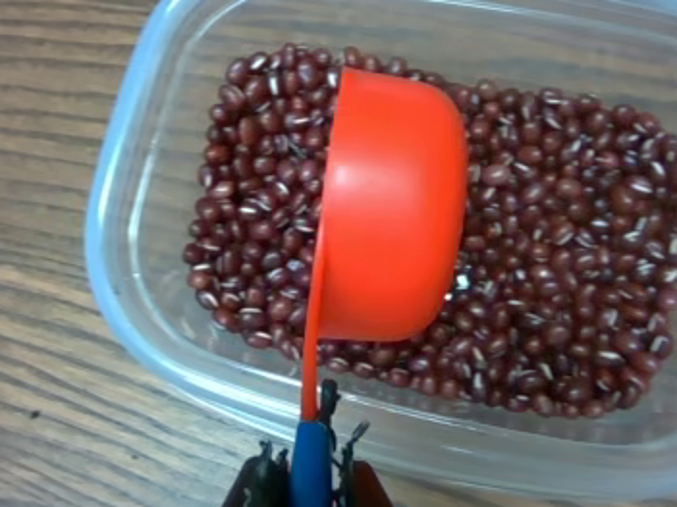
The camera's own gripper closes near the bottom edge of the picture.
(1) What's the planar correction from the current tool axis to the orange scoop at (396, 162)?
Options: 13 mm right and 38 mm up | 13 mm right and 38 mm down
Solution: 13 mm right and 38 mm up
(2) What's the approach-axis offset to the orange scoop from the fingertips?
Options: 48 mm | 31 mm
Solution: 48 mm
